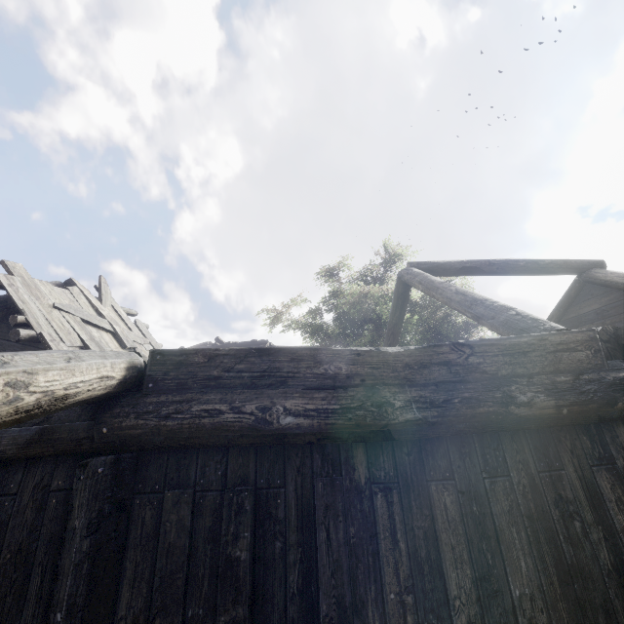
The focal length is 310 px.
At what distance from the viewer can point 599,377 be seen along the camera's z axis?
2.87 meters

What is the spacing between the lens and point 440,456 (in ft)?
8.77

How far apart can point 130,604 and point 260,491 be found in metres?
1.12

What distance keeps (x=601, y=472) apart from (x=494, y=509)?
1.00 meters

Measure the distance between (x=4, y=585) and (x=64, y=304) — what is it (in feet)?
19.7

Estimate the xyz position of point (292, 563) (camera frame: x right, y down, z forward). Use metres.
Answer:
(-0.15, 1.90, 2.36)

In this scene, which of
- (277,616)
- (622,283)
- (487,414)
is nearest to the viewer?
(277,616)

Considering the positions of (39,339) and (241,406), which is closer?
(241,406)

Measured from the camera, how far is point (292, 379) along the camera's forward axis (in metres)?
2.85

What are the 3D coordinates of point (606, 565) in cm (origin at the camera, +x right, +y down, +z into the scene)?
(225, 194, 238)

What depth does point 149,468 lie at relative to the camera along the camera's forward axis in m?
2.53

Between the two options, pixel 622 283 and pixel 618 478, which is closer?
pixel 618 478

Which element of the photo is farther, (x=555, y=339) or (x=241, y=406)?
(x=555, y=339)

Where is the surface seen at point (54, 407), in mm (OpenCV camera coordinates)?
(-1609, 593, 1946)

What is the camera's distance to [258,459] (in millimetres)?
2615

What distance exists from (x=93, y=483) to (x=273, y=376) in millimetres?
1568

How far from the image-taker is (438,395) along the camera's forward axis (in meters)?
2.76

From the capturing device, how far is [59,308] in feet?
21.7

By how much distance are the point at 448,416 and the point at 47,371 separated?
2901 millimetres

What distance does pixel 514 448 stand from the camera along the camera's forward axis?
2711mm

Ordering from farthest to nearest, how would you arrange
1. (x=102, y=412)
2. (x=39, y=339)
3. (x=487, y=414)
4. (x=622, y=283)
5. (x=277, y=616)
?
(x=622, y=283) → (x=39, y=339) → (x=487, y=414) → (x=102, y=412) → (x=277, y=616)

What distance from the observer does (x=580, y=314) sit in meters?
8.48

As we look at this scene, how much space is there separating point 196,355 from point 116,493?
46.6 inches
